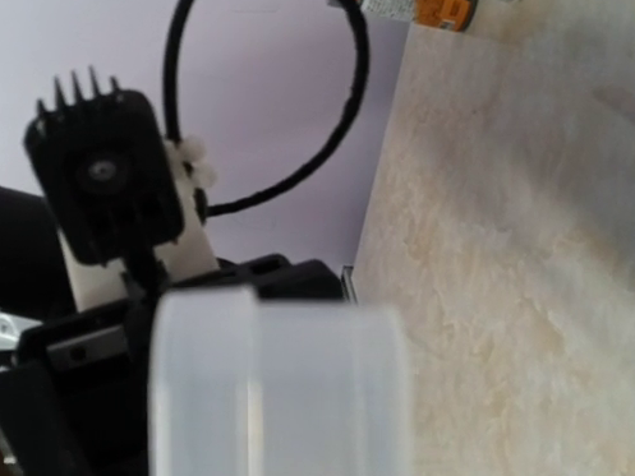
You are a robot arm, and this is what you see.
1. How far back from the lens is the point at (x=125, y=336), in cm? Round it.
19
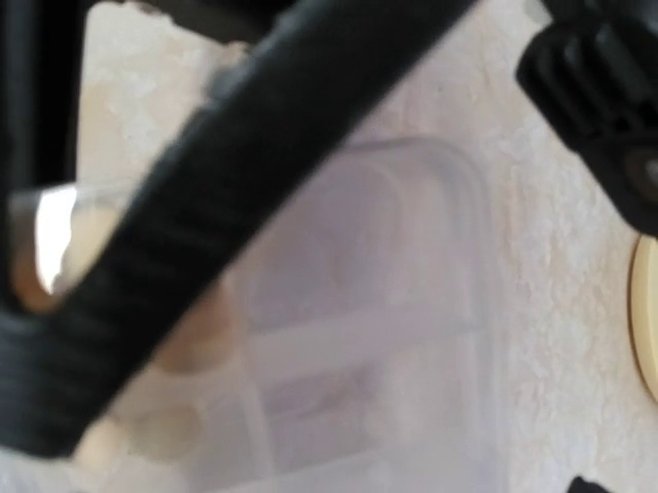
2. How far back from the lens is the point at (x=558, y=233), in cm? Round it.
35
